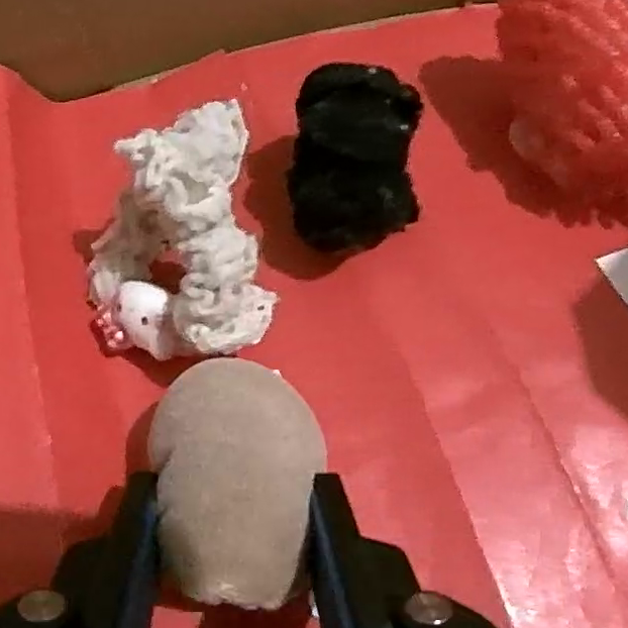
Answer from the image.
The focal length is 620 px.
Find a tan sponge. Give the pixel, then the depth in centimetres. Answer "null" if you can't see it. (237, 463), 10.5 cm
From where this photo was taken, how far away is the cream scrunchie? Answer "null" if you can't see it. About 12.7 cm.
